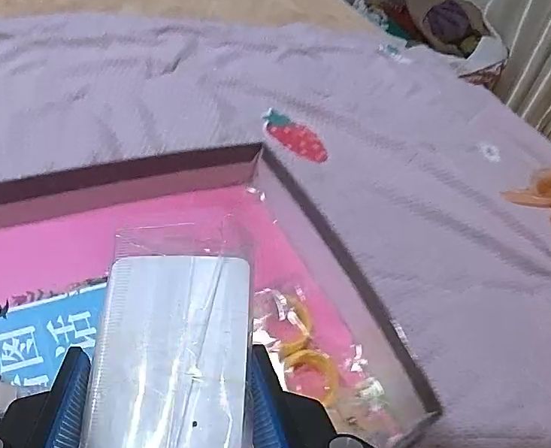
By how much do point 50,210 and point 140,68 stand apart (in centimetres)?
21.4

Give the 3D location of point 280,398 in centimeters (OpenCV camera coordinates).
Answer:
(0.2, 3.8, 9.7)

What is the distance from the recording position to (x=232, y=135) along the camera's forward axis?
395 mm

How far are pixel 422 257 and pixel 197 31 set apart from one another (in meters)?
0.365

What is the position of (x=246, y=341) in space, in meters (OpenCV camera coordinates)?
(-0.007, 0.029, 0.113)

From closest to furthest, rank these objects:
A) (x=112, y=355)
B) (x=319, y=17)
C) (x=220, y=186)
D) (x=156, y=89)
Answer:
1. (x=112, y=355)
2. (x=220, y=186)
3. (x=156, y=89)
4. (x=319, y=17)

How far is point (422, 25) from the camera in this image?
1.418 m

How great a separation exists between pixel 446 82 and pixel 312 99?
0.295m

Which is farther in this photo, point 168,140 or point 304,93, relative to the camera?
point 304,93

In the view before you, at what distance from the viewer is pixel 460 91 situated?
650 mm

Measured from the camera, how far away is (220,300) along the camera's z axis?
0.119 meters

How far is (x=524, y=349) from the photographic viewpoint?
33.8 cm

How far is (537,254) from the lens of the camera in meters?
0.427

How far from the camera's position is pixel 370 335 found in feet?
0.932

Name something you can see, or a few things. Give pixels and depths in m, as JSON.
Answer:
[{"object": "blue card", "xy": [44, 334], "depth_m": 0.225}, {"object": "white card", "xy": [172, 372], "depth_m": 0.105}, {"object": "lilac strawberry-print blanket", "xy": [89, 94], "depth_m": 0.378}, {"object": "open pink-lined box", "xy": [52, 192], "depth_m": 0.269}]

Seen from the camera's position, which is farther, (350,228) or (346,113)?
(346,113)

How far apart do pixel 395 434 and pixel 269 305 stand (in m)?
0.113

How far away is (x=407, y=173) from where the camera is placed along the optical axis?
43.9cm
